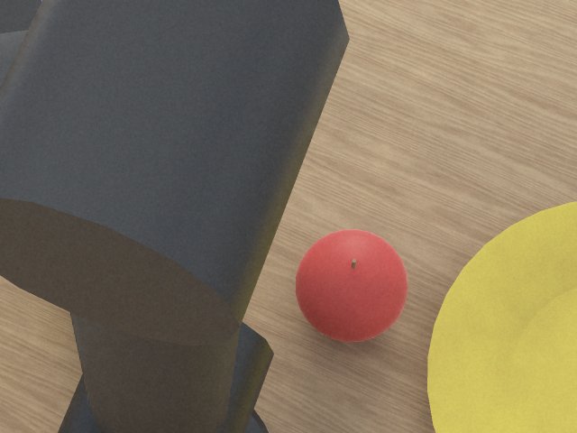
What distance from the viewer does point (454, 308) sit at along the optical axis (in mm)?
938

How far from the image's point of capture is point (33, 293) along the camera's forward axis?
1.481 feet

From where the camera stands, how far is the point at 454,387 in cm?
91.9

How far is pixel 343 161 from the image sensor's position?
998mm

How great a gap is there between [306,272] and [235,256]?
0.512 meters

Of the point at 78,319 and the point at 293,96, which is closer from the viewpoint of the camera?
the point at 293,96

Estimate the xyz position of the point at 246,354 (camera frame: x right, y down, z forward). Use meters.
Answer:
(-0.022, 0.071, 0.739)

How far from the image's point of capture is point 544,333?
94.3 centimetres

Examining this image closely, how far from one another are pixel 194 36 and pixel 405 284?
1.751 feet

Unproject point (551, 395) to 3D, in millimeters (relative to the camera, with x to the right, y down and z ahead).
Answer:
(169, 115, 927)

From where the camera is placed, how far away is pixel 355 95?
1018mm

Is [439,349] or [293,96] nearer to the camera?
[293,96]

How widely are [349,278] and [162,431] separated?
268 mm

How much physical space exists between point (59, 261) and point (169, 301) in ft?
0.110

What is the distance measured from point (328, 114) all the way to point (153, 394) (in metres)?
0.458

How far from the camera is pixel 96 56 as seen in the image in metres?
0.392

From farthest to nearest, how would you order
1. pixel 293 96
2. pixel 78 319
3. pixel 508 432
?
pixel 508 432, pixel 78 319, pixel 293 96

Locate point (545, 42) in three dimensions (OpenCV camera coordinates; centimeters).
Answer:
(18.5, -12.5, 103.5)

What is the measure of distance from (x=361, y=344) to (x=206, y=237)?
0.568m

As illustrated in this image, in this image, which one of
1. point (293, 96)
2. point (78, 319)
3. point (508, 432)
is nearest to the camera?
point (293, 96)

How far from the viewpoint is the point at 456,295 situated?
37.03 inches

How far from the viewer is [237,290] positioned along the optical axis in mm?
401
